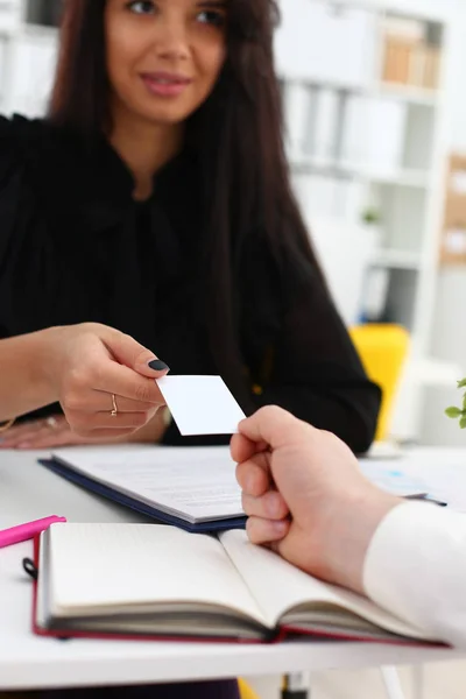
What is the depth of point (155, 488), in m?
0.87
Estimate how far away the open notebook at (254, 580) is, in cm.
52.1
